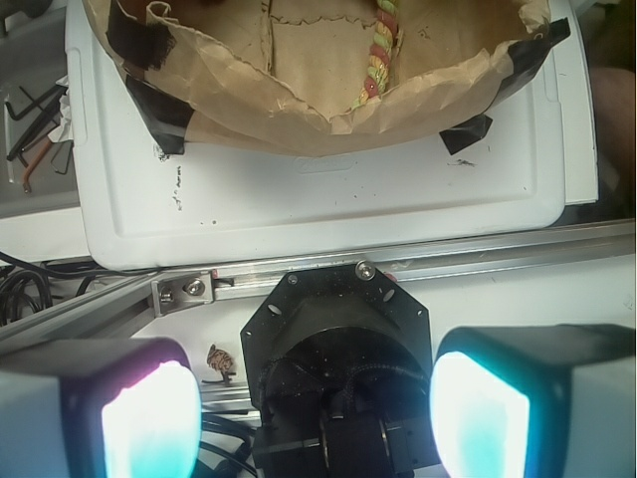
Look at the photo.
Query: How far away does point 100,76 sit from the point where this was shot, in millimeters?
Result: ~269 mm.
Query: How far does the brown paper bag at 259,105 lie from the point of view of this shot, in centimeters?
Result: ~14.1 cm.
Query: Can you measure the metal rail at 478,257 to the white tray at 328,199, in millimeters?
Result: ~142 mm.
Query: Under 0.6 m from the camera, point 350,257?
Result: Yes.
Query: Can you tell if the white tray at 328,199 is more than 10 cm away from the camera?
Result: Yes.
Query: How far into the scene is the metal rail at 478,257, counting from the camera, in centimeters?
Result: ~28.6 cm.
